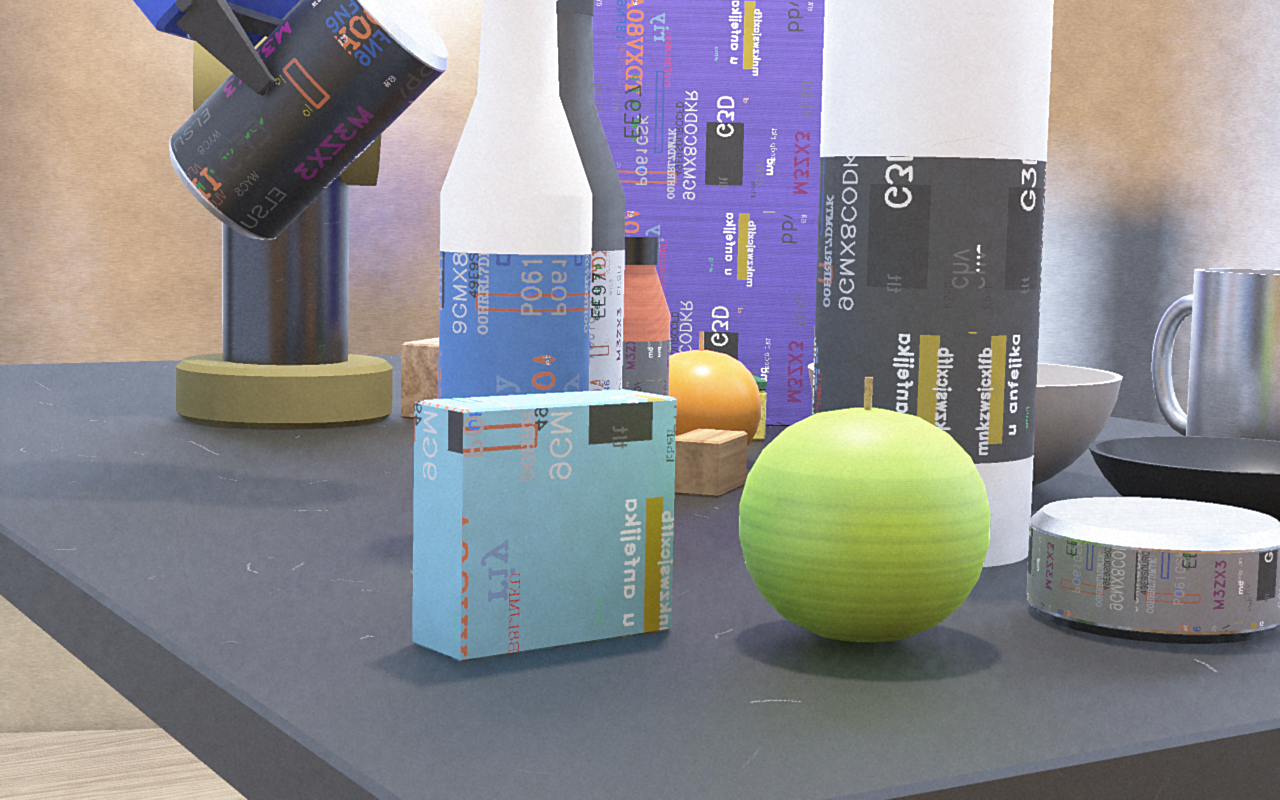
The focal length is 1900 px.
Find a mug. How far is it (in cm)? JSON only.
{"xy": [1225, 356], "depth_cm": 90.8}
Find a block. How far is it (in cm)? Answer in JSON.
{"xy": [710, 462], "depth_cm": 87.9}
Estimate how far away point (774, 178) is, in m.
1.151
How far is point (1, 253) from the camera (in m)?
3.161
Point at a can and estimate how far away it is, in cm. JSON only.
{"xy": [1155, 569], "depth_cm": 59.9}
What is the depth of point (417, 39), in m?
0.836
